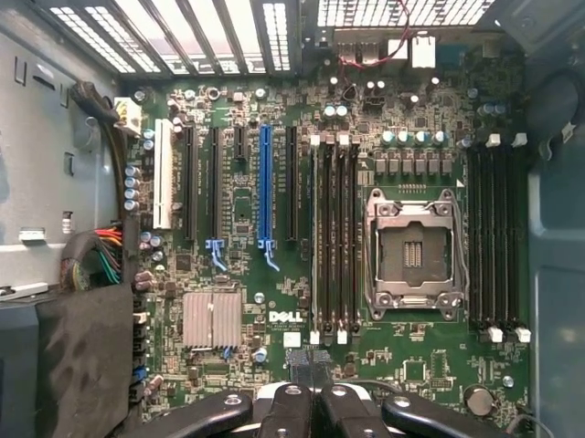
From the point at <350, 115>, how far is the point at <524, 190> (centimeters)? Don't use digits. Fifteen centimetres.
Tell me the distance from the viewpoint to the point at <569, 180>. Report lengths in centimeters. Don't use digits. Twenty-five centimetres.
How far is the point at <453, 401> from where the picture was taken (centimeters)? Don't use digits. Twenty-eight centimetres.
